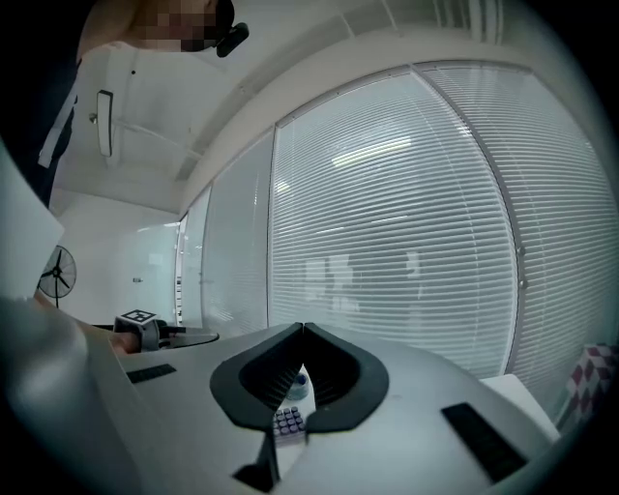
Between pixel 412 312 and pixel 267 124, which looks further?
pixel 267 124

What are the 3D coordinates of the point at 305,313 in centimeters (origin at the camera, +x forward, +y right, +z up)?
(61.1, -2.1, -29.0)

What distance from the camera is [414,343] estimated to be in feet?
1.229

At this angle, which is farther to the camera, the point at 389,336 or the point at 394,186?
the point at 394,186

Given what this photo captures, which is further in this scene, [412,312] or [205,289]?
[205,289]

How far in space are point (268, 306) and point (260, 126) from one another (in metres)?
1.466

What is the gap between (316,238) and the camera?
632 millimetres

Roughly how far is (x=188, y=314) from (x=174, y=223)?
6.405ft

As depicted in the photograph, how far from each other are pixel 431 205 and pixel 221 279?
52.34 inches

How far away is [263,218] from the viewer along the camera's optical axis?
84.2 centimetres

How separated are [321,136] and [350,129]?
0.169 meters

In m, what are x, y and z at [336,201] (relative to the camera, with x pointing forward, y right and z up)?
(0.606, 0.112, 0.199)

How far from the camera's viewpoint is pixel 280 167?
0.830 m

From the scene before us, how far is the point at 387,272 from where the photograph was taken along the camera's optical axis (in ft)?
1.526

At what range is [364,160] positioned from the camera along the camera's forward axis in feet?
1.823

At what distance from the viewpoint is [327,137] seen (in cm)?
67.5

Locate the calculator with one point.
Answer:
[287,422]

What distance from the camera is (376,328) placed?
1.482 feet
